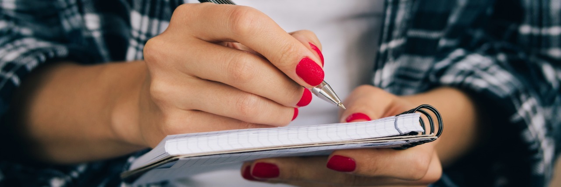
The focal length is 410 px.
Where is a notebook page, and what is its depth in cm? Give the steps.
Position in the image: (282, 138)
Edges: (133, 162), (416, 122)
Size in pixels = sqrt((416 - 133)^2 + (162 - 122)^2) = 286 px
Actual size ≈ 14.2 cm
Distance from the camera = focal length * actual size / size in pixels = 410 * 14.2 / 286 = 20.4 cm
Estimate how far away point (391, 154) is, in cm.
26.0
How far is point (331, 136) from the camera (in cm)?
20.3
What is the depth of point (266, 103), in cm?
25.0
